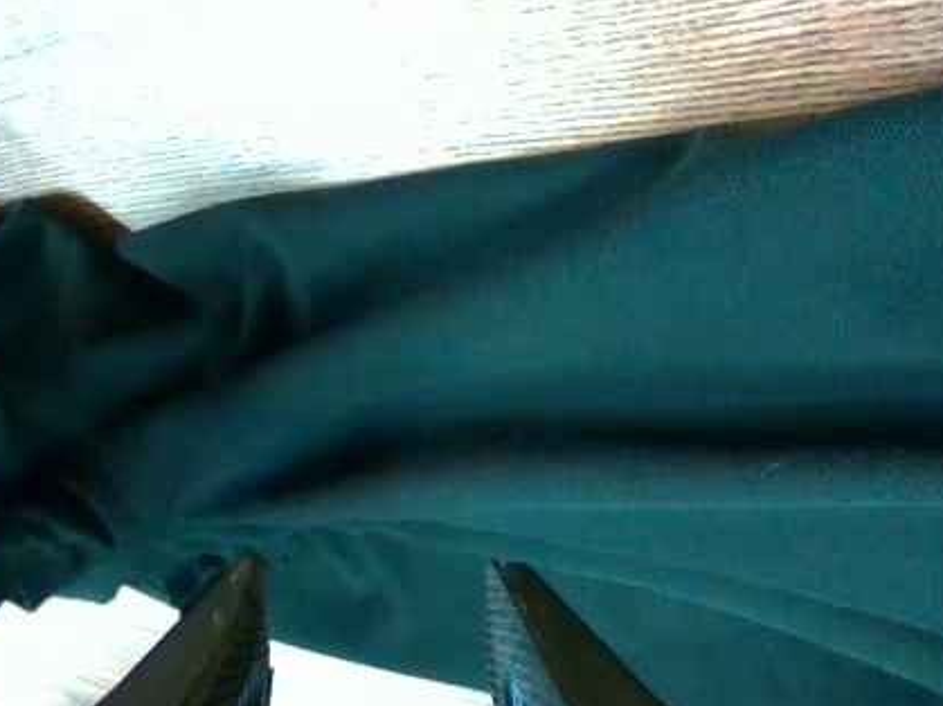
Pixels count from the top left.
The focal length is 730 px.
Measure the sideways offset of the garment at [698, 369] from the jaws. Right 2.8 in.
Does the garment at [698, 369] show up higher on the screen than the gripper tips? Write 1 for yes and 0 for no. 1.
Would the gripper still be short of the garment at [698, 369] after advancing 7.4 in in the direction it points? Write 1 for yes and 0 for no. 0
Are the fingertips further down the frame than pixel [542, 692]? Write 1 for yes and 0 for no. 0.
